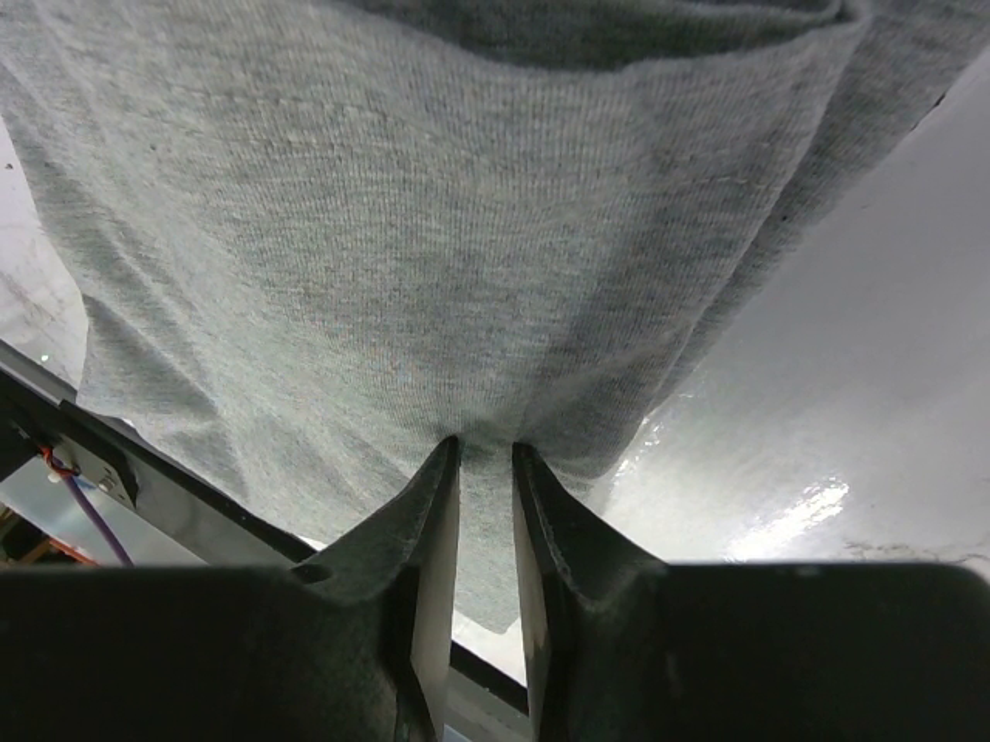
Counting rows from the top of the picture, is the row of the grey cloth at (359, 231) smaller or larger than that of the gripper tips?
smaller

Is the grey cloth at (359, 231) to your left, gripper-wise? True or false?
true

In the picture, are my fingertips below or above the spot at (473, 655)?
above

